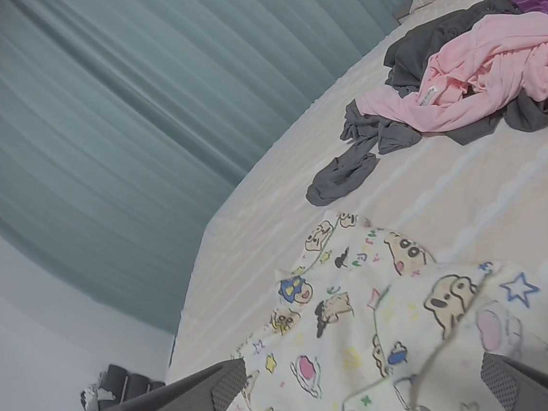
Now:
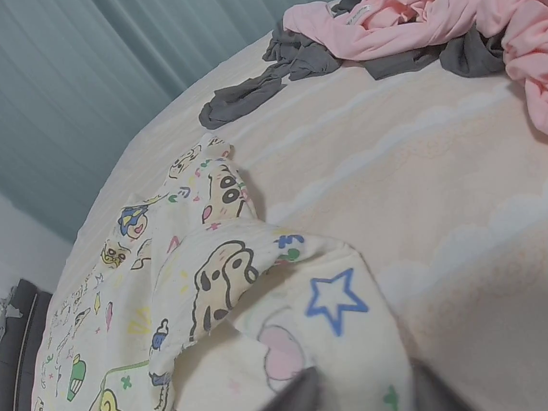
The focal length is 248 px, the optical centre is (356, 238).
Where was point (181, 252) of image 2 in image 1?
[396, 295]
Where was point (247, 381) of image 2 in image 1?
[474, 357]
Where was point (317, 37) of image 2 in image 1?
[396, 117]
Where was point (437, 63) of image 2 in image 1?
[503, 123]
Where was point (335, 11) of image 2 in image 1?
[397, 90]
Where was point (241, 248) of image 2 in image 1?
[456, 277]
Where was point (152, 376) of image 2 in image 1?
[410, 379]
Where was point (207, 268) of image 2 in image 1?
[435, 295]
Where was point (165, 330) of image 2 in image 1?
[401, 348]
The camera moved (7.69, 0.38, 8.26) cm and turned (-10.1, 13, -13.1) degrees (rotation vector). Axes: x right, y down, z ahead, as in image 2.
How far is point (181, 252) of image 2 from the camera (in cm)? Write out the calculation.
Same point in image 1: (396, 295)
Lens distortion: too large to triangulate
Estimated depth ≈ 12.2 cm
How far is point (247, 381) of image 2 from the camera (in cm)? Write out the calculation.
Same point in image 1: (474, 357)
Lens distortion: too large to triangulate
Estimated depth ≈ 9.3 cm
